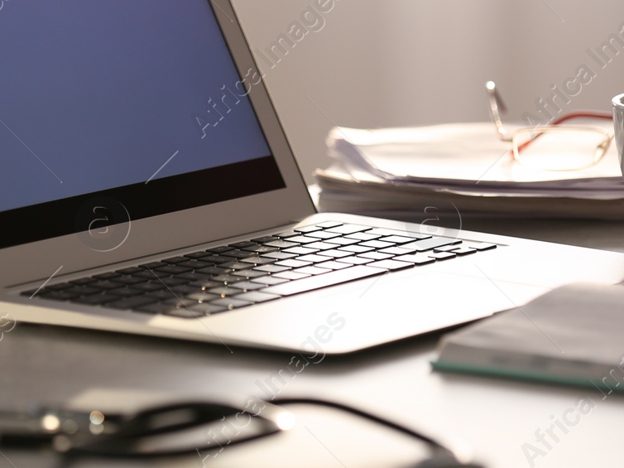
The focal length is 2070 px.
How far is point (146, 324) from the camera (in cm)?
90.0
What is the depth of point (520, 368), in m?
0.845
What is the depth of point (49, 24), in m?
1.044
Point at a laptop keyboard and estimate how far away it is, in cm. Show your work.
Pixel: (256, 270)
Opposite edges: (22, 294), (495, 247)
Span in the image = sqrt((495 - 22)^2 + (294 - 247)^2) = 475 px
Actual span ≈ 22.7 cm
Depth = focal length * actual span / span in the image = 2070 * 22.7 / 475 = 98.9 cm
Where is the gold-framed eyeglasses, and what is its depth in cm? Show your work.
Pixel: (552, 137)
Opposite edges: (493, 122), (606, 152)
Span in the image = sqrt((606 - 493)^2 + (152 - 122)^2) = 117 px
Actual span ≈ 7.2 cm
Depth = focal length * actual span / span in the image = 2070 * 7.2 / 117 = 127.4 cm
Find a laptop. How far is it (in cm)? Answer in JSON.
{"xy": [120, 118], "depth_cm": 105.1}
